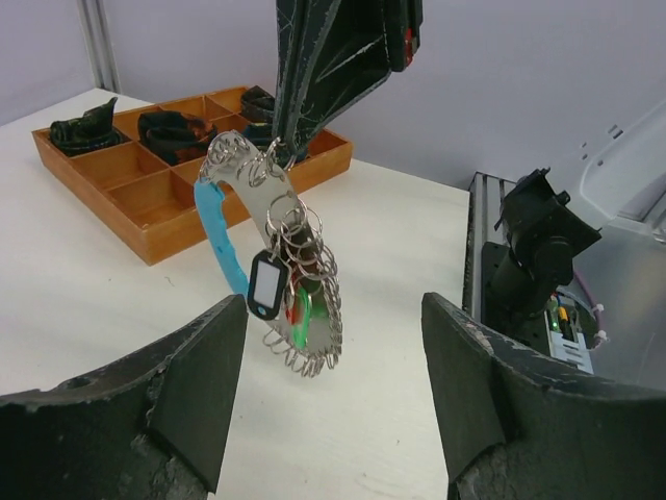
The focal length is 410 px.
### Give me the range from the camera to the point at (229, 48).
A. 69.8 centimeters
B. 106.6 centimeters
A.

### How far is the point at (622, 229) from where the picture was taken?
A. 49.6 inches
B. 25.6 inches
B.

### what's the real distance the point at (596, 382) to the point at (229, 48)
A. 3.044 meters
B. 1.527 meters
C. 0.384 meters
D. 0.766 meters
D.

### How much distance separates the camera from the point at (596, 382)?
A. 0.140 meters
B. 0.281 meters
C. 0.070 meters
C.

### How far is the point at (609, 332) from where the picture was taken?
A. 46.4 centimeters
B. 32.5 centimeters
A.

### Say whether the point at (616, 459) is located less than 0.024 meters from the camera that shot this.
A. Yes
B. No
B.

